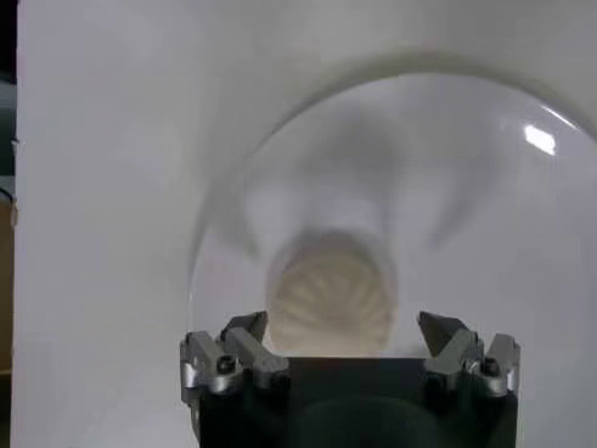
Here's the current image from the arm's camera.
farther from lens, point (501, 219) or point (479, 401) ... point (501, 219)
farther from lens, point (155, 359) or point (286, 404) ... point (155, 359)
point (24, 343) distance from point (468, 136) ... 13 inches
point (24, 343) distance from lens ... 11 inches
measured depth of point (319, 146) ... 10 inches
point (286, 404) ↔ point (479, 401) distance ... 3 inches
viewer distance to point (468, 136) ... 10 inches
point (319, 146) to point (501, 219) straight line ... 5 inches
